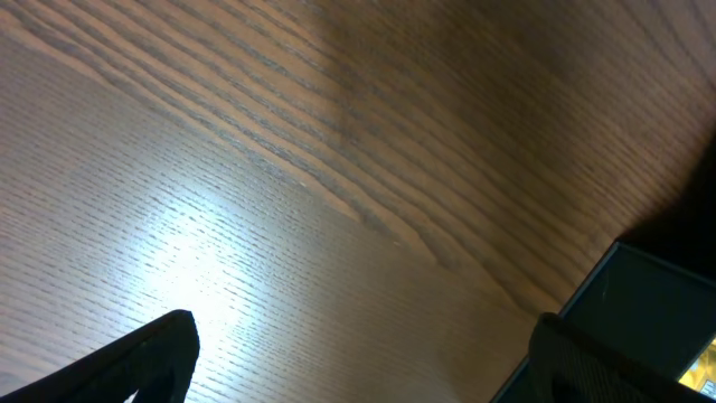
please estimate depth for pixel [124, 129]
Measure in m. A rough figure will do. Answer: 0.20
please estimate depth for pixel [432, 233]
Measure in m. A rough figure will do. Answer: 0.24
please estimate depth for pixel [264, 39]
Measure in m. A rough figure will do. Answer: 0.20
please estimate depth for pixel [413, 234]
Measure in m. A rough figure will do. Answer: 0.24
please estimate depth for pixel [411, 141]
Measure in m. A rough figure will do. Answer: 0.22
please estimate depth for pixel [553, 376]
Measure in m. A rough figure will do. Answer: 0.08
